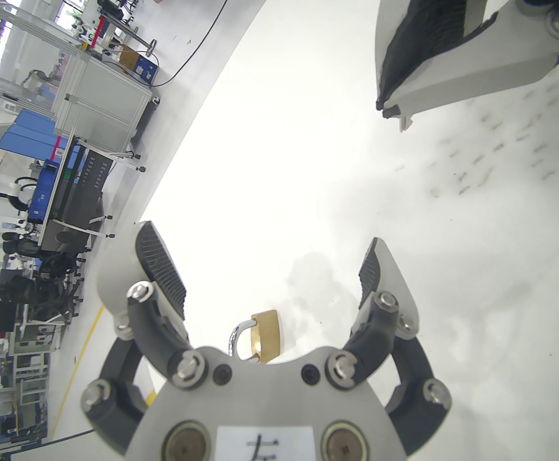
is the surface at (210, 315) nearer to camera compared to the surface at (167, 58)

yes

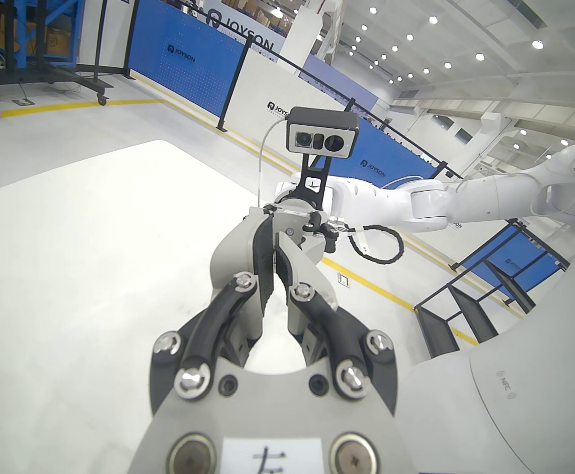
is the surface at (506, 306) nearer to camera compared to the surface at (147, 129)

no

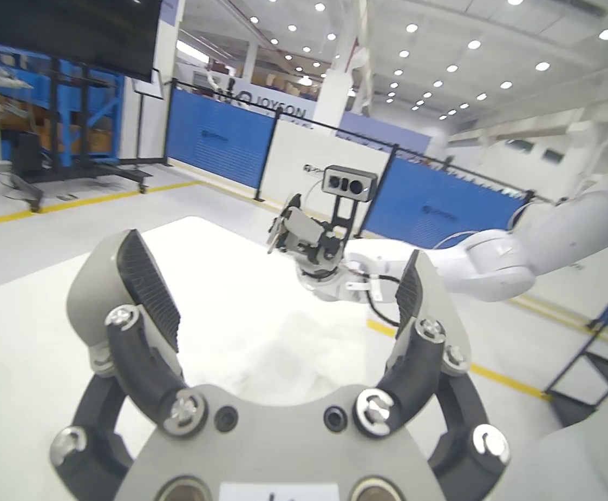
is the surface at (72, 12) nearer to camera compared to the surface at (494, 86)

yes

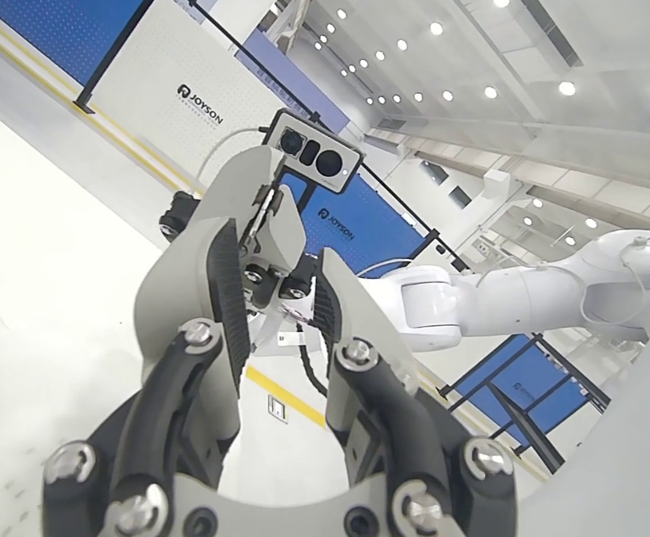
is the surface at (320, 490) nearer to camera compared to the surface at (14, 366)

no

